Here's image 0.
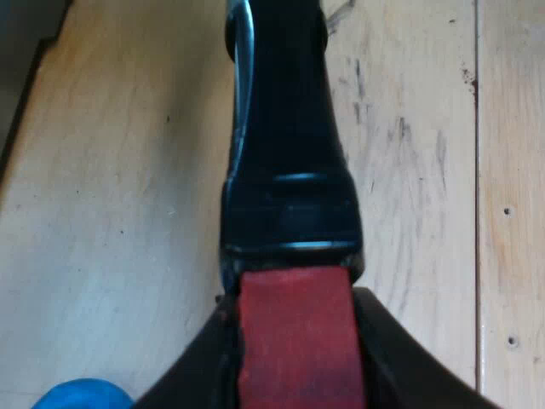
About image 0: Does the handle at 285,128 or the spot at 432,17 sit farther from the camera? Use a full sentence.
Given the handle at 285,128 and the spot at 432,17, the farther one from the lens is the spot at 432,17.
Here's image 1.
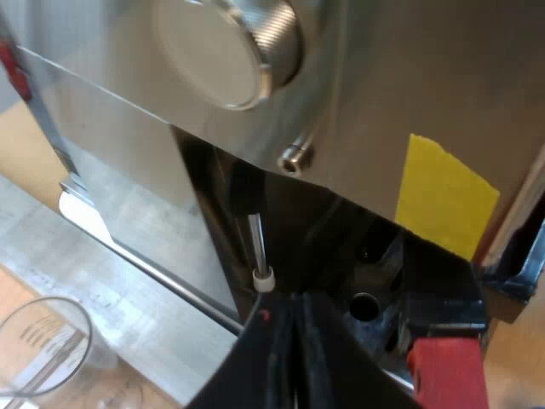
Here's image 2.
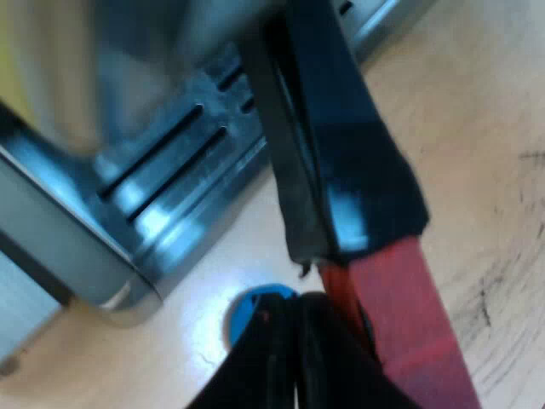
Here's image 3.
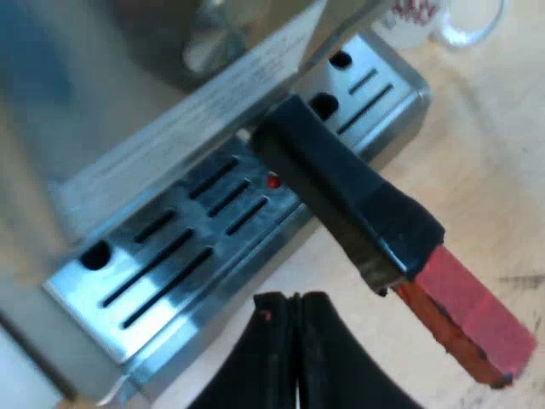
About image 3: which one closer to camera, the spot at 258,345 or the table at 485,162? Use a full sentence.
Of the two, the spot at 258,345 and the table at 485,162, the one nearest the camera is the spot at 258,345.
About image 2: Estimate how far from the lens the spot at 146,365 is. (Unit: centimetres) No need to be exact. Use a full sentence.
The spot at 146,365 appears at a camera distance of 27 centimetres.
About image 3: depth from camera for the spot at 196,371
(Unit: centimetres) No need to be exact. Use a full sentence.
The spot at 196,371 lies at roughly 33 centimetres from the camera.
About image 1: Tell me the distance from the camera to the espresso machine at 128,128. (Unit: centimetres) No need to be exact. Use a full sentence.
The espresso machine at 128,128 is at a depth of 23 centimetres.
